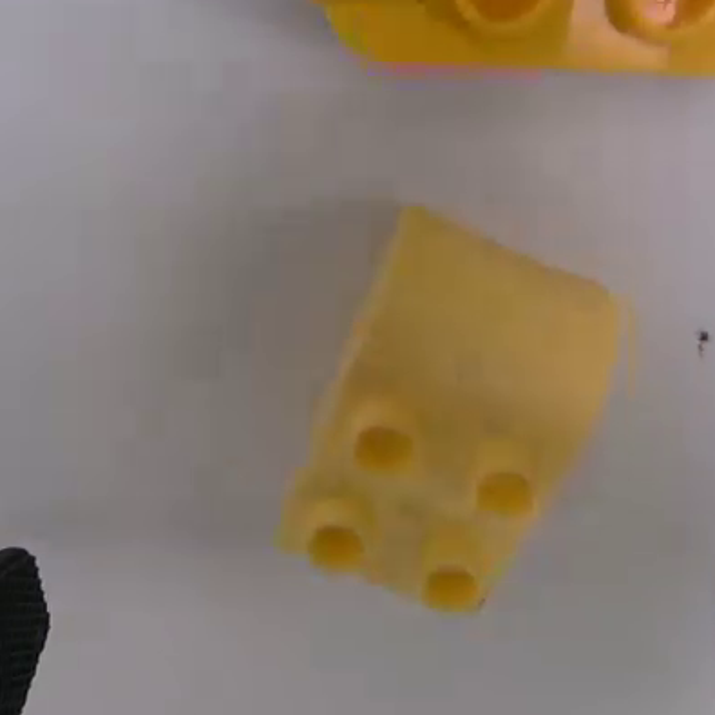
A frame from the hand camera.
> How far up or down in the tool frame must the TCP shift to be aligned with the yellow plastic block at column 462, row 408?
up 24 millimeters
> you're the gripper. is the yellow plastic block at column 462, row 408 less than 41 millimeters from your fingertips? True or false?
true
